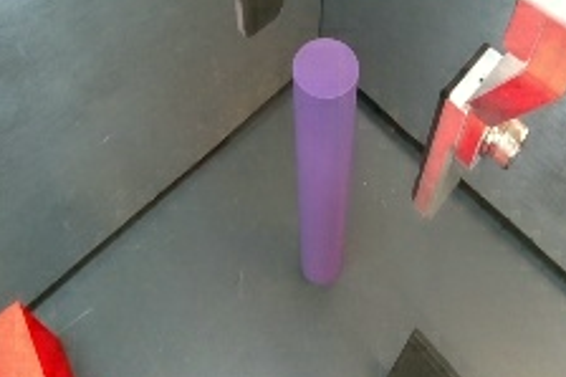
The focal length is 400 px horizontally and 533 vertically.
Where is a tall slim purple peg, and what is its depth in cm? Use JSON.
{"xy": [327, 163], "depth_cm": 21.1}
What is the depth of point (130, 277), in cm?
30.5
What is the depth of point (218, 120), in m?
0.355
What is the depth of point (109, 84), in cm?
30.8
